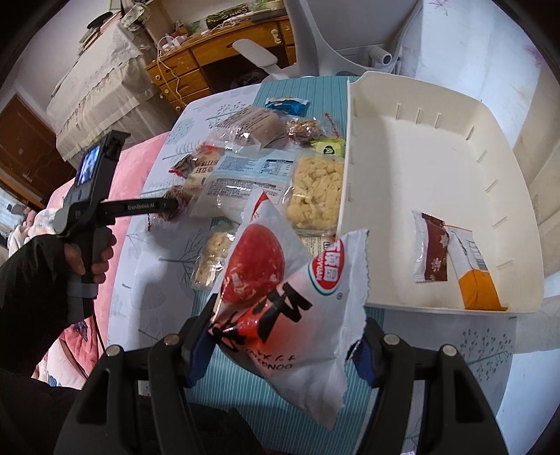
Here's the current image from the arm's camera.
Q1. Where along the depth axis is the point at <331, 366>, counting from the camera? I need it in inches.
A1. About 2.8 inches.

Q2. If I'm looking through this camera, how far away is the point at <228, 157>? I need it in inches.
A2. The depth is 11.7 inches.

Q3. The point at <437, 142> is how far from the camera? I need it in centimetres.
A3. Looks like 25.2 centimetres.

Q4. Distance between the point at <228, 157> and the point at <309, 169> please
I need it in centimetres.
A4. Just about 13.7 centimetres.

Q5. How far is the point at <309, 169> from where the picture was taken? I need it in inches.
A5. Approximately 9.0 inches.

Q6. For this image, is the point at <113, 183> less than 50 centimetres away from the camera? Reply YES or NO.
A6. NO

